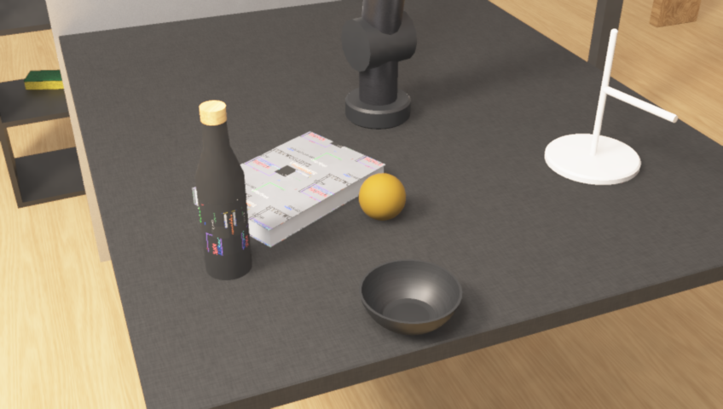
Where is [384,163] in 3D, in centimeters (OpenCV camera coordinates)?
(3.7, -6.6, 130.8)

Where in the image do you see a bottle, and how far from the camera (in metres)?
[222, 199], 0.986 metres

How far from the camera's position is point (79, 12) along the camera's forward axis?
1764mm

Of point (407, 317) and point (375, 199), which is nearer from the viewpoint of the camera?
point (407, 317)

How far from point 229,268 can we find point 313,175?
23.8 centimetres

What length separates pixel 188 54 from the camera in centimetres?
168.8

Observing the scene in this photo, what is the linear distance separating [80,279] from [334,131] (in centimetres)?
95.8

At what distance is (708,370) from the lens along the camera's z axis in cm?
177.1

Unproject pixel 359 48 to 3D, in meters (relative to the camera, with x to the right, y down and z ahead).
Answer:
(-0.003, -0.255, 1.347)

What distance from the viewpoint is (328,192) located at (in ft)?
3.864

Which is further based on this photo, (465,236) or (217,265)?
(465,236)

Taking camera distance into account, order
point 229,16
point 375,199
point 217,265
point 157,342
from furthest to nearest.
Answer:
point 229,16 > point 375,199 > point 217,265 > point 157,342

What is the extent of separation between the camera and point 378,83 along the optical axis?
138.3 cm

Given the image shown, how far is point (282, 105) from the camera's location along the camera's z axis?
1.486 m

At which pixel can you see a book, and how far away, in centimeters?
[301,185], 119.5 centimeters

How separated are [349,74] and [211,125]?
2.261 ft

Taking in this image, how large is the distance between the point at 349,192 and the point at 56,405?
0.880 m

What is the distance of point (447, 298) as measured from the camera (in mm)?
990

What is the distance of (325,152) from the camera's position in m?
1.280
